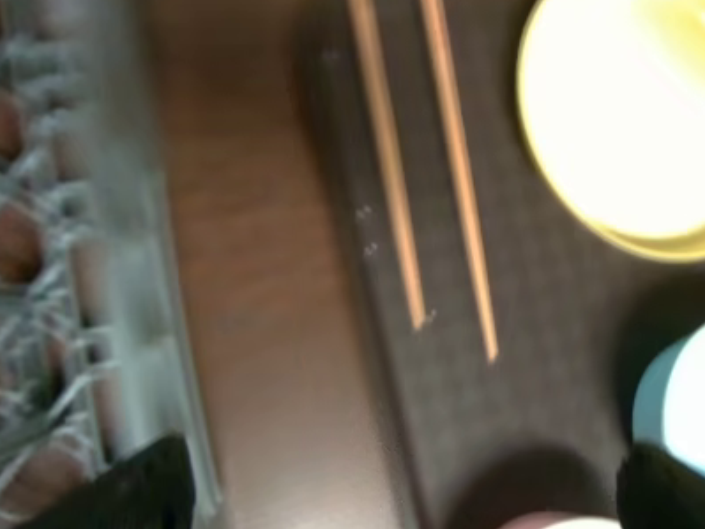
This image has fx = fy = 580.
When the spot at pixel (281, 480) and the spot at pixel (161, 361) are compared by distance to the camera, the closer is the spot at pixel (161, 361).
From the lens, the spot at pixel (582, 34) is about 325mm away.
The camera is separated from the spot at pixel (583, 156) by 321mm.
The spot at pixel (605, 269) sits 319mm from the camera.
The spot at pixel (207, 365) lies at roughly 285mm from the camera.
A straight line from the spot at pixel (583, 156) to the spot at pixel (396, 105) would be 113mm long.
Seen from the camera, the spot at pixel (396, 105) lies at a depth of 310mm.
